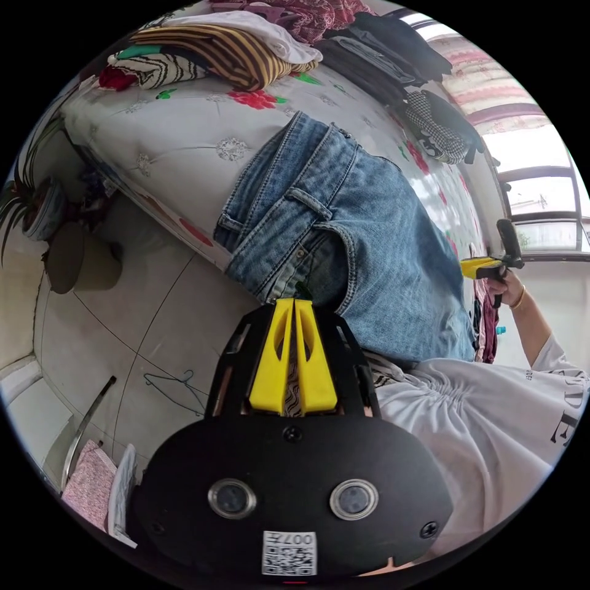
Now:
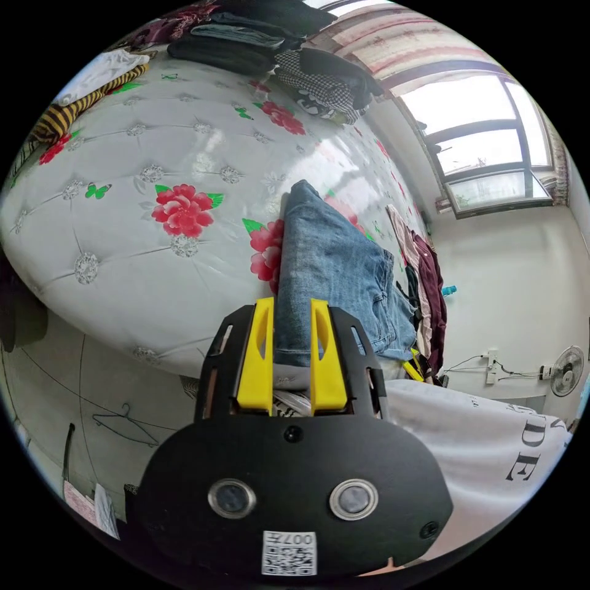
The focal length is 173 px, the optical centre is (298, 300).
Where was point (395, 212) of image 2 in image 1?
[475, 251]
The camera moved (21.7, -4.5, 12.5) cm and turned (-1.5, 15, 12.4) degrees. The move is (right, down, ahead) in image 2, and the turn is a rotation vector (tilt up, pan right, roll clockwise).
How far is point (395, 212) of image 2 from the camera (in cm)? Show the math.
Match in image 1: (475, 251)
Lens distortion: too large to triangulate
Depth by eye ≈ 67.4 cm
